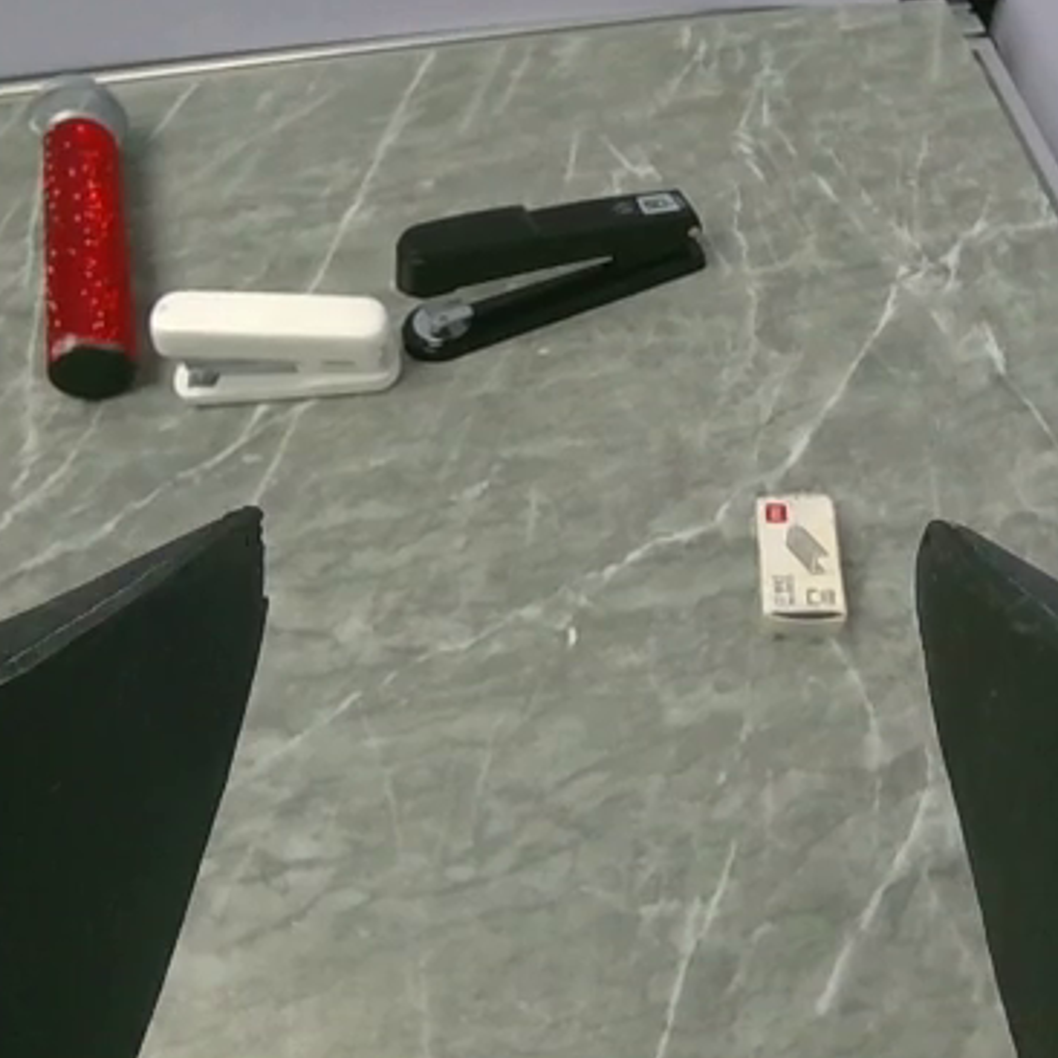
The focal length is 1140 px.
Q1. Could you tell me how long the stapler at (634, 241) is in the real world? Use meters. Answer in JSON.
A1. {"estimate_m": 0.141}

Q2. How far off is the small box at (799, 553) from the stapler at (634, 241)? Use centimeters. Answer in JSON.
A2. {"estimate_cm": 18.3}

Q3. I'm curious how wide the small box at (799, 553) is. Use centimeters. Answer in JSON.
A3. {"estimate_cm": 3.0}

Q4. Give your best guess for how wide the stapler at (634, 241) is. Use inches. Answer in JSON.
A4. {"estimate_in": 2.2}

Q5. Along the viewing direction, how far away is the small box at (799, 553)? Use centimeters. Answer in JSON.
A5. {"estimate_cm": 44.1}

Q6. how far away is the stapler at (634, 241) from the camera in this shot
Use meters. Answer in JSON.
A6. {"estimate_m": 0.546}

